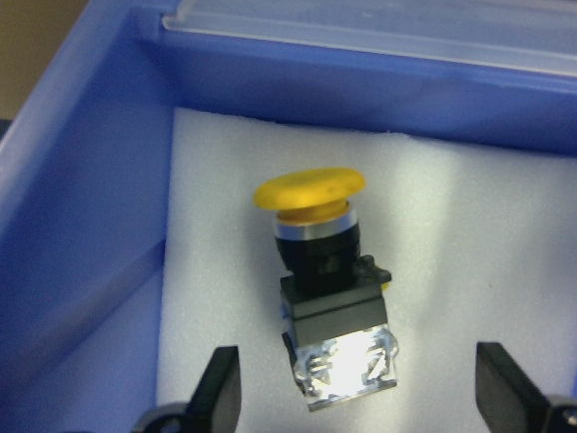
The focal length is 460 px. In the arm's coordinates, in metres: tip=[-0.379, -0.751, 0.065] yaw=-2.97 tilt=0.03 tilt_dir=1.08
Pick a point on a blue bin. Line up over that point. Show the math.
Blue bin: pixel (283, 44)
Spot straight below the gripper: (355, 356)
Offset right in the image ≈ -0.022 m
Offset up in the image ≈ 0.106 m
Image right, in the arm's axes = (cos(yaw), sin(yaw)) = (cos(-2.97), sin(-2.97)) = (-0.985, -0.171)
Image up, in the arm's axes = (-sin(yaw), cos(yaw)) = (0.171, -0.985)
Move = offset right · image right + offset up · image up = -0.022 · (-0.985, -0.171) + 0.106 · (0.171, -0.985) = (0.040, -0.101) m
New position = tip + move = (-0.379, -0.751) + (0.040, -0.101) = (-0.339, -0.852) m
Length of the move = √(0.040² + (-0.101)²) = 0.109 m
Lined up before the move (within 0.02 m)? 0.109 ≥ 0.02, so no
